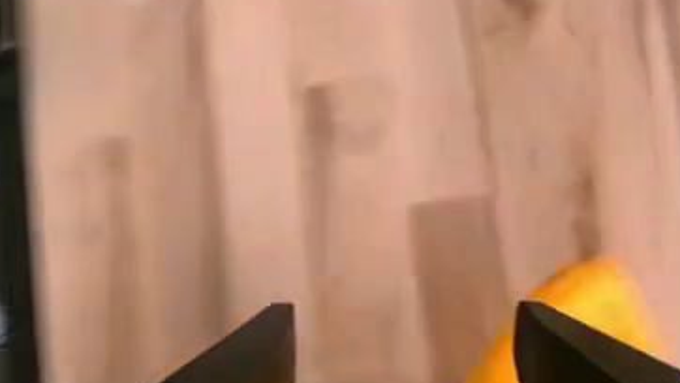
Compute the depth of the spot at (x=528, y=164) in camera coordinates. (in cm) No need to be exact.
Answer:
Its depth is about 29 centimeters.
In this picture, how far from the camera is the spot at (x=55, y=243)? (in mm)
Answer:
306 millimeters, roughly.
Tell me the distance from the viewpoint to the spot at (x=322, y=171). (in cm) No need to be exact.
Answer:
Roughly 30 centimeters.
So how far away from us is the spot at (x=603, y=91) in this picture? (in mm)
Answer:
About 292 millimeters from the camera.
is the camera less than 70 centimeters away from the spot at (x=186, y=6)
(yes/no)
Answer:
yes
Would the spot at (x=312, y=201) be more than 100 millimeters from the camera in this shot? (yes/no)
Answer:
yes
